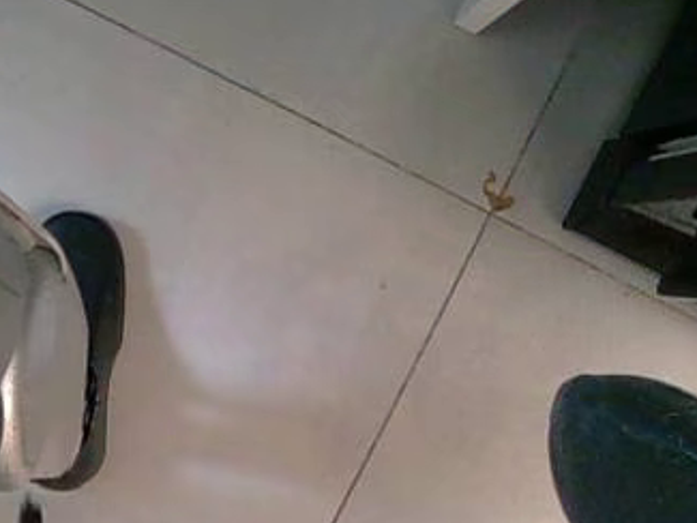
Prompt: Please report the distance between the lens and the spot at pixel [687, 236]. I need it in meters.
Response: 0.639 meters or so.

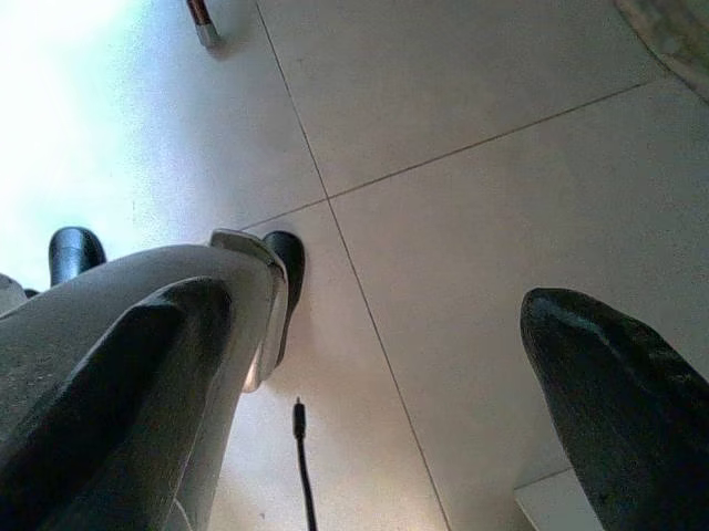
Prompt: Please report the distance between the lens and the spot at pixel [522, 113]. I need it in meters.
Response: 0.624 meters or so.

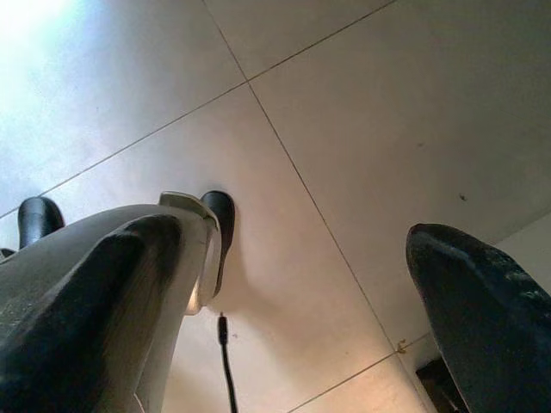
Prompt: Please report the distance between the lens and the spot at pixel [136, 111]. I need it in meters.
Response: 0.612 meters or so.

